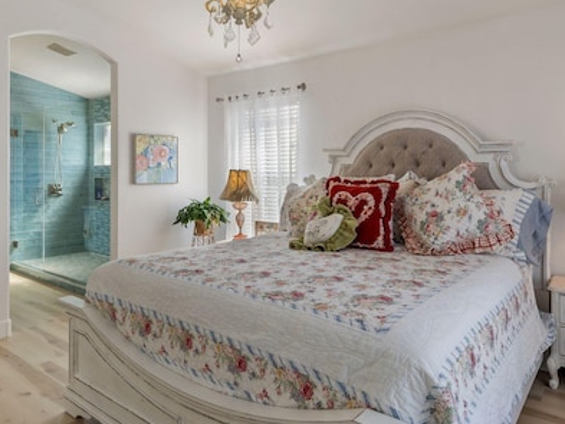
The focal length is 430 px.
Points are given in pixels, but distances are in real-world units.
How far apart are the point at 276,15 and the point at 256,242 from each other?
1.76 metres

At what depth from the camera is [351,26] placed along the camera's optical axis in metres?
3.17

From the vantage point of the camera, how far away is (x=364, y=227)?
8.27 ft

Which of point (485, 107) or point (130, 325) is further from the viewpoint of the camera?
point (485, 107)

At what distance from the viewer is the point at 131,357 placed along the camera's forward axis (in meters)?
1.89

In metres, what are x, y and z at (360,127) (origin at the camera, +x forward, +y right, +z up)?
(3.49, 0.65, 0.71)

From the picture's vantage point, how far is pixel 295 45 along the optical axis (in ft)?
11.9

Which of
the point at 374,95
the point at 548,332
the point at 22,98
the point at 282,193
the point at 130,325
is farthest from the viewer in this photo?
the point at 22,98

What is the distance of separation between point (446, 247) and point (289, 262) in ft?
2.88

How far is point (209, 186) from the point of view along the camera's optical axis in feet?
15.9

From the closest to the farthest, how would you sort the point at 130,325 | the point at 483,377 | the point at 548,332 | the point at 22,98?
1. the point at 483,377
2. the point at 130,325
3. the point at 548,332
4. the point at 22,98

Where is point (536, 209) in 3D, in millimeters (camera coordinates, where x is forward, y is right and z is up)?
(2427, 1497, 18)

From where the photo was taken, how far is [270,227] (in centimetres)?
417

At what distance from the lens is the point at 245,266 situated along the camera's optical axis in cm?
202

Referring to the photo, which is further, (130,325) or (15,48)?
(15,48)

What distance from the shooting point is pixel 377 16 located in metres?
2.98

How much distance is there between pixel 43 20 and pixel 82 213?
3.63m

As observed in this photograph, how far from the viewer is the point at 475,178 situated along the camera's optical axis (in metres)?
2.81

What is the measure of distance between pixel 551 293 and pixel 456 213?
2.41 feet

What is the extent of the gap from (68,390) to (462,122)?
112 inches

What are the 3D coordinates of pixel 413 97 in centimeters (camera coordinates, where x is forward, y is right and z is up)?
(319, 101, 89)

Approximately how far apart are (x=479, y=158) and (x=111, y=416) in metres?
2.55

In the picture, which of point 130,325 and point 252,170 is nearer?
point 130,325
